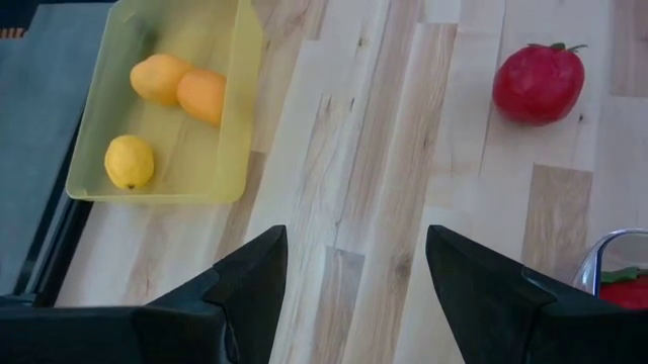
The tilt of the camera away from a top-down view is 22 degrees.
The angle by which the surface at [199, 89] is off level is 12 degrees.
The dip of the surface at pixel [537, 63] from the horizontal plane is 12 degrees.
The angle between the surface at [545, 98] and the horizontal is 47 degrees.
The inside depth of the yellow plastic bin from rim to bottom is 6.5 centimeters.
